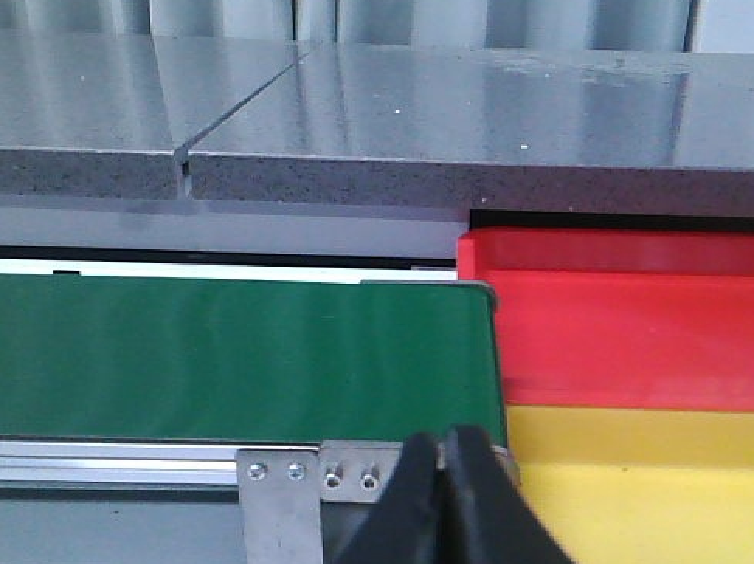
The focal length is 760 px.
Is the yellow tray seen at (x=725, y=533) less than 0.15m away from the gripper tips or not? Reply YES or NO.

NO

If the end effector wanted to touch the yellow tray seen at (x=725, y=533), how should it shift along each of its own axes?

0.129m to the right / 0.166m down / 0.199m forward

